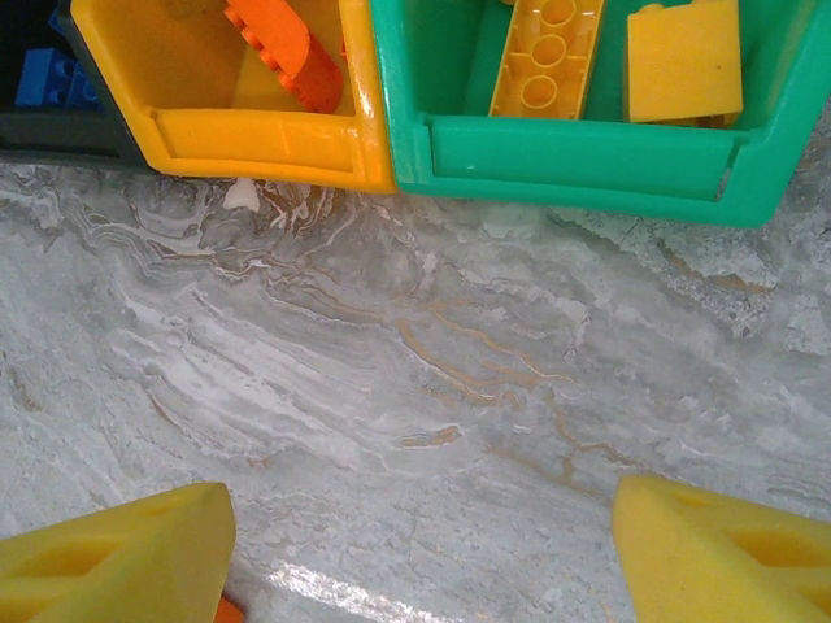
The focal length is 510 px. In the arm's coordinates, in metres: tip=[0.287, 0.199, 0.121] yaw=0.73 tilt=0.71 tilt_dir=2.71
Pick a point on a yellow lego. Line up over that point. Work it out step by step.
Yellow lego: pixel (682, 48)
Spot straight below the gripper: (515, 457)
Offset right in the image ≈ 0.067 m
Offset up in the image ≈ 0.128 m
Image right, in the arm's axes = (cos(yaw), sin(yaw)) = (cos(0.73), sin(0.73)) = (0.745, 0.667)
Image up, in the arm's axes = (-sin(yaw), cos(yaw)) = (-0.667, 0.745)
Move = offset right × image right + offset up × image up = 0.067 × (0.745, 0.667) + 0.128 × (-0.667, 0.745) = (-0.035, 0.140) m
Goal = tip + move = (0.287, 0.199) + (-0.035, 0.140) = (0.252, 0.339) m
Distance to move = √((-0.035)² + 0.140²) = 0.144 m
Lined up to begin with (within 0.02 m)? 0.144 ≥ 0.02, so no
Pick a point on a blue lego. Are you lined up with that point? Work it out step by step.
Blue lego: pixel (47, 68)
Spot straight below the gripper: (515, 457)
Offset right in the image ≈ -0.219 m
Offset up in the image ≈ 0.195 m
Image right, in the arm's axes = (cos(yaw), sin(yaw)) = (cos(0.73), sin(0.73)) = (0.745, 0.667)
Image up, in the arm's axes = (-sin(yaw), cos(yaw)) = (-0.667, 0.745)
Move = offset right × image right + offset up × image up = -0.219 × (0.745, 0.667) + 0.195 × (-0.667, 0.745) = (-0.293, -0.001) m
Goal = tip + move = (0.287, 0.199) + (-0.293, -0.001) = (-0.006, 0.198) m
Distance to move = √((-0.293)² + (-0.001)²) = 0.293 m
Lined up (within 0.02 m)? 0.293 ≥ 0.02, so no
